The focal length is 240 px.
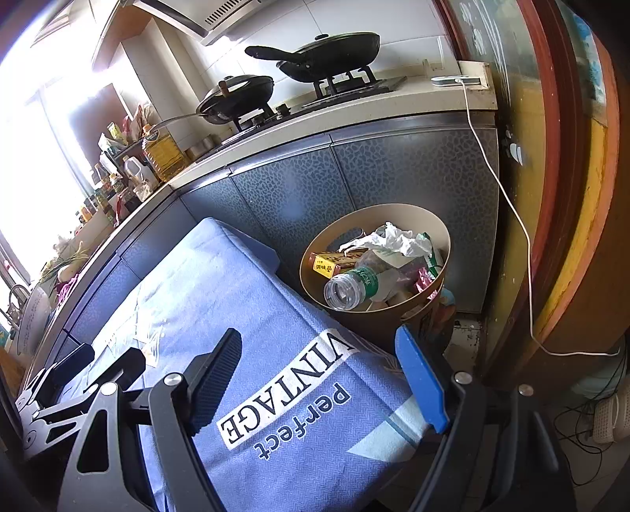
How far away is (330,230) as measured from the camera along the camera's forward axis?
0.40 m

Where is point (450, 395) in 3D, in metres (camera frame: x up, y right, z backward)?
(-0.044, 0.046, -0.066)

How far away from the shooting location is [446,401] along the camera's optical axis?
0.208 feet

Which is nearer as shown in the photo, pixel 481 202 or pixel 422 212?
pixel 422 212

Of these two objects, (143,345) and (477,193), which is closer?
(143,345)

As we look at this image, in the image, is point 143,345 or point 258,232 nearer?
point 143,345

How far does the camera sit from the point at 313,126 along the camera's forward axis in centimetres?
45.9

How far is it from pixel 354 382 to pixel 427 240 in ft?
0.60

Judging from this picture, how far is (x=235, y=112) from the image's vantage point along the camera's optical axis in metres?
0.70

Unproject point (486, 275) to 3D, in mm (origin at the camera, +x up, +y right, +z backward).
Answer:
(-21, 478, -563)

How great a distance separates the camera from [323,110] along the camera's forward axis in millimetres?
450

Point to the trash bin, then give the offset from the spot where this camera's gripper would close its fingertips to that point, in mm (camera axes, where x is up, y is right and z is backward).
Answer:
(398,215), offset (124, 132, -246)

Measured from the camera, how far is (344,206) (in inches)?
24.45

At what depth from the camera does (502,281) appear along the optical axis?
0.47 meters

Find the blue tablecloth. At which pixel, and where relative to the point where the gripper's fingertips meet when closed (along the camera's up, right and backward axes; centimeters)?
[276,315], offset (-1.3, -4.4, -12.0)

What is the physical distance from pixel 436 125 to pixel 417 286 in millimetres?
311

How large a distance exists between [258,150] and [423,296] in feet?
1.77

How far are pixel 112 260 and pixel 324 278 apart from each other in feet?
2.79

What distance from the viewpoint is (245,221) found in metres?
0.85
